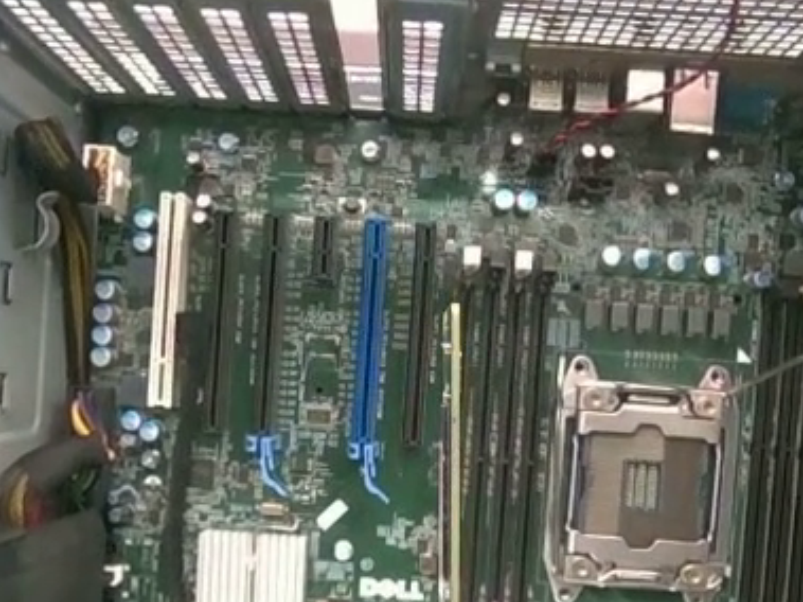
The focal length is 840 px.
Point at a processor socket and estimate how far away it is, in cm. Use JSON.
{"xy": [640, 482], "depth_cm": 34.2}
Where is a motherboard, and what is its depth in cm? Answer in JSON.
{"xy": [532, 359], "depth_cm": 34.2}
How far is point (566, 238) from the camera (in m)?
0.342
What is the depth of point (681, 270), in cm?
33.8
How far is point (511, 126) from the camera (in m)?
0.341
